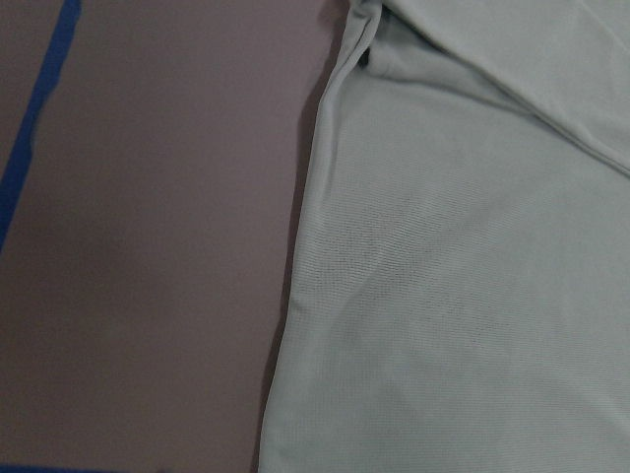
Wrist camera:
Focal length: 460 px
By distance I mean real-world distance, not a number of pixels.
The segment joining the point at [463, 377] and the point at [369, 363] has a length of 8 cm.
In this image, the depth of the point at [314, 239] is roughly 30 cm.
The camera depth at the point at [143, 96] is 26 cm.
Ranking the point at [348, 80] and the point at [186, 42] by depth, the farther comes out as the point at [348, 80].
